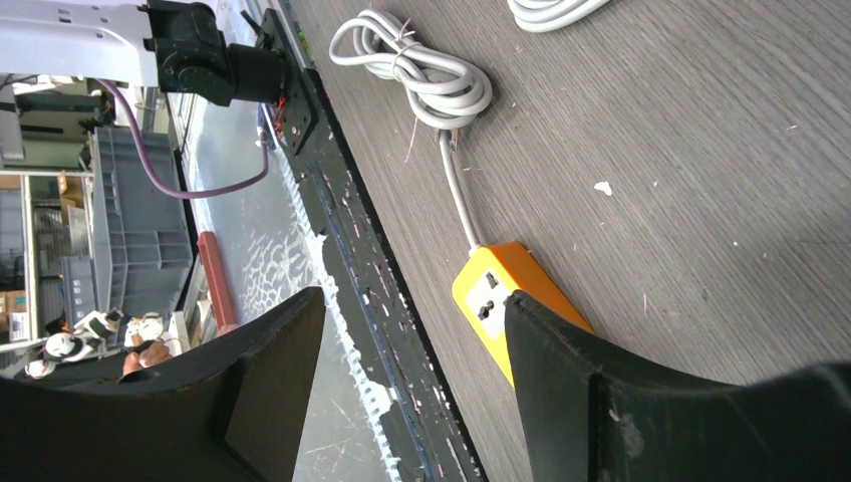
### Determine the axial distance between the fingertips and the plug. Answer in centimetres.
7.2 centimeters.

